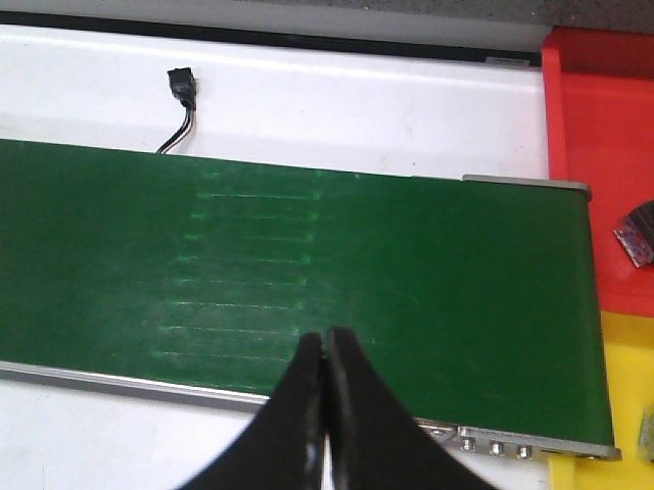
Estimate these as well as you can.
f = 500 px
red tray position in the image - (598, 153)
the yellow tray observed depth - 325 mm.
